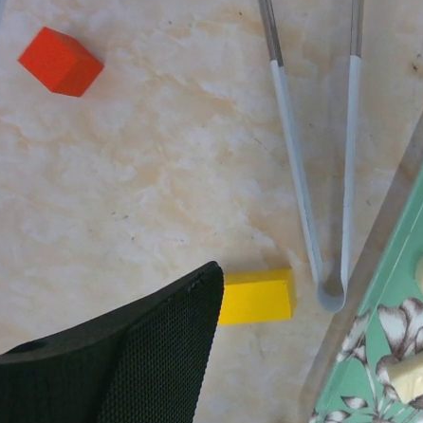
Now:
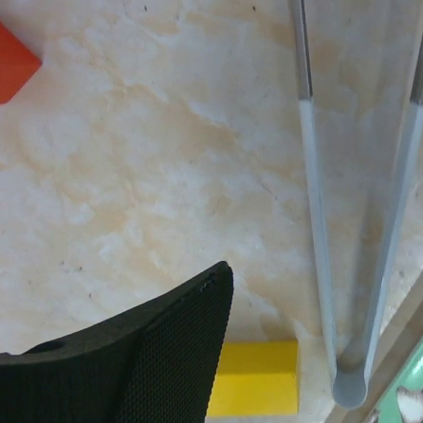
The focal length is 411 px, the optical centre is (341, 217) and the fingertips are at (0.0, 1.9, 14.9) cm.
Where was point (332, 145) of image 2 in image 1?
[302, 103]
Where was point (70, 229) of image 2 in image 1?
[120, 186]
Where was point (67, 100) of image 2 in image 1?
[120, 90]
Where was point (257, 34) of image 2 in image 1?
[243, 31]
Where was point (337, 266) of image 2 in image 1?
[315, 199]
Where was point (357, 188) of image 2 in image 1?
[324, 134]
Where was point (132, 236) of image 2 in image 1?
[163, 187]
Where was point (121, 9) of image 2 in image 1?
[155, 25]
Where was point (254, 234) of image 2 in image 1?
[252, 178]
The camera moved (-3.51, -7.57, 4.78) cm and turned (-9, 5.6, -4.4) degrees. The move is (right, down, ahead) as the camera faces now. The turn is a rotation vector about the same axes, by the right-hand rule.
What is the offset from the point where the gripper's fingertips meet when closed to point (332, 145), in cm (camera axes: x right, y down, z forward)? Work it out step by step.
Match in image 1: (302, 103)
Lens distortion: small
Corrected for the turn = (302, 103) rotated by (9, -5.6, 4.4) degrees = (269, 23)
Parallax in y = 23 − 145 = -122 px
Pixels from centre = 23 − 217 = -194 px
Depth = (focal length × move down − pixels from centre × move ahead) / parallax = (411 × (-7.57) − (-194) × 4.78) / (-122) = (-3111.27 − (-927.32)) / (-122) = -2183.95 / (-122) = 17.9 cm
Right of the camera = (x − centre x) × depth / focal length = (332 − 341) × 17.9 / 411 = -0.4 cm
Down from the camera = (y − centre y) × depth / focal length = (145 − 217) × 17.9 / 411 = -3.1 cm
From the fingertips = (right, down, depth) − fingertips = (-0.4, -3.1, 17.9) − (0.0, 1.9, 14.9) = (-0.4, -5.0, 3.0) cm
Would closing now pinch that exact spot? no
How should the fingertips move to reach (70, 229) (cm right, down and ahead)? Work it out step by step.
Match in image 1: (120, 186)
Lens distortion: small
Corrected for the turn = (120, 186) rotated by (9, -5.6, 4.4) degrees = (64, 95)
Parallax in y = 95 − 229 = -134 px
Pixels from centre = 95 − 217 = -122 px
Depth = (focal length × move down − pixels from centre × move ahead) / parallax = (411 × (-7.57) − (-122) × 4.78) / (-134) = (-3111.27 − (-583.16)) / (-134) = -2528.11 / (-134) = 18.9 cm
Right of the camera = (x − centre x) × depth / focal length = (70 − 341) × 18.9 / 411 = -12.5 cm
Down from the camera = (y − centre y) × depth / focal length = (229 − 217) × 18.9 / 411 = 0.6 cm
From the fingertips = (right, down, depth) − fingertips = (-12.5, 0.6, 18.9) − (0.0, 1.9, 14.9) = (-12.5, -1.3, 4.0) cm
Would closing now pinch that exact spot? no
